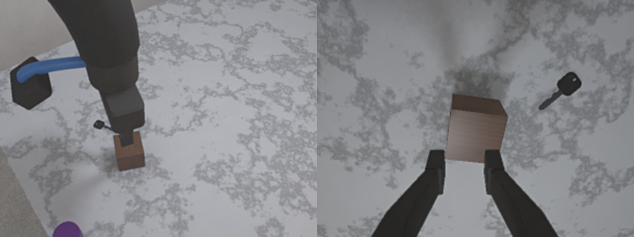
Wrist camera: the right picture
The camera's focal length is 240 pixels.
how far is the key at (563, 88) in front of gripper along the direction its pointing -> 10.6 centimeters
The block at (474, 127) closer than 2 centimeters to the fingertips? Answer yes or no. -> no
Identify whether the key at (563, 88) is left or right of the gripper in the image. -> right
